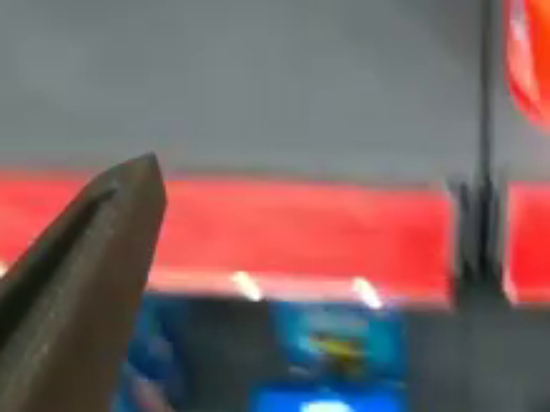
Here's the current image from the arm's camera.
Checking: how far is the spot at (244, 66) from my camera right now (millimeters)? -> 353
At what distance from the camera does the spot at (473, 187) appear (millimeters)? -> 312
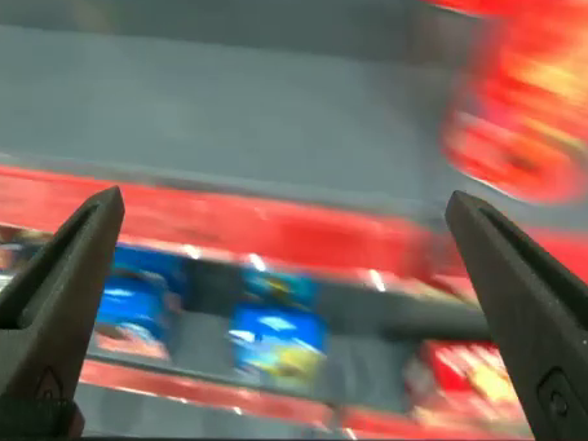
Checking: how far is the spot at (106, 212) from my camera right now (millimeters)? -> 107
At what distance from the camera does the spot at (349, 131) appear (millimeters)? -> 320
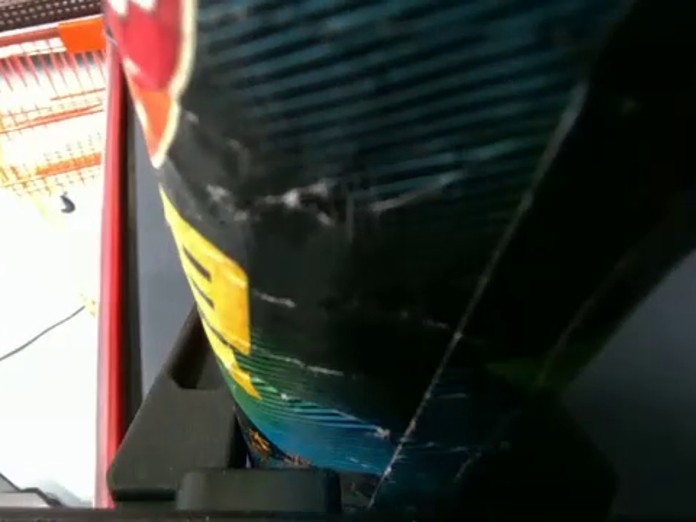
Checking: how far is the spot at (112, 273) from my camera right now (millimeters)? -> 228
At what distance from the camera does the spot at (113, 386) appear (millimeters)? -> 193
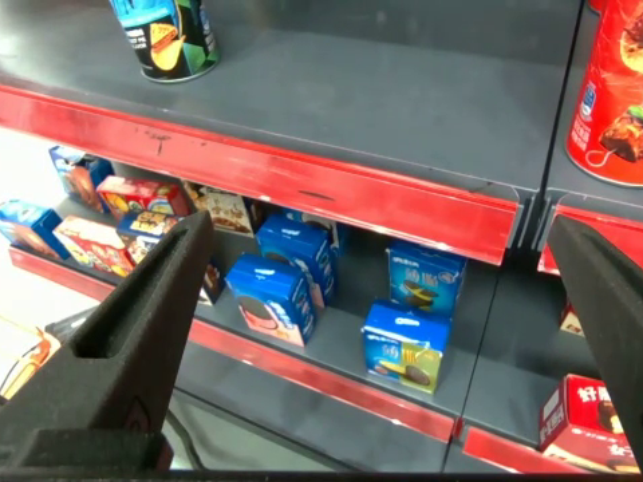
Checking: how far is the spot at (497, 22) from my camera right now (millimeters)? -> 391
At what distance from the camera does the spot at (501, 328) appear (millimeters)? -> 600
